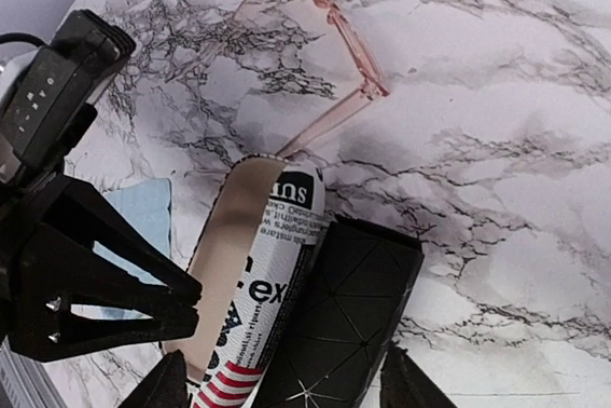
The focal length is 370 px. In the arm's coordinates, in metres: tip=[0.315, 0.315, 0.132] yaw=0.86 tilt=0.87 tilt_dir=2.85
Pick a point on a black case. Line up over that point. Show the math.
Black case: pixel (349, 307)
Spot straight below the gripper: (362, 338)
Offset right in the image ≈ -0.005 m
Offset up in the image ≈ 0.017 m
Image right, in the arm's axes = (cos(yaw), sin(yaw)) = (cos(0.86), sin(0.86)) = (0.652, 0.758)
Image up, in the arm's axes = (-sin(yaw), cos(yaw)) = (-0.758, 0.652)
Move = offset right × image right + offset up × image up = -0.005 × (0.652, 0.758) + 0.017 × (-0.758, 0.652) = (-0.016, 0.007) m
New position = tip + move = (0.315, 0.315) + (-0.016, 0.007) = (0.299, 0.322) m
Length of the move = √((-0.016)² + 0.007²) = 0.017 m
Lined up to begin with (within 0.02 m)? 0.017 < 0.02, so yes
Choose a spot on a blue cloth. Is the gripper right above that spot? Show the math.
Blue cloth: pixel (143, 204)
Spot straight below the gripper: (362, 338)
Offset right in the image ≈ -0.189 m
Offset up in the image ≈ 0.100 m
Image right, in the arm's axes = (cos(yaw), sin(yaw)) = (cos(0.86), sin(0.86)) = (0.652, 0.758)
Image up, in the arm's axes = (-sin(yaw), cos(yaw)) = (-0.758, 0.652)
Move = offset right × image right + offset up × image up = -0.189 × (0.652, 0.758) + 0.100 × (-0.758, 0.652) = (-0.199, -0.078) m
New position = tip + move = (0.315, 0.315) + (-0.199, -0.078) = (0.116, 0.237) m
Length of the move = √((-0.199)² + (-0.078)²) = 0.214 m
Lined up (within 0.02 m)? 0.214 ≥ 0.02, so no
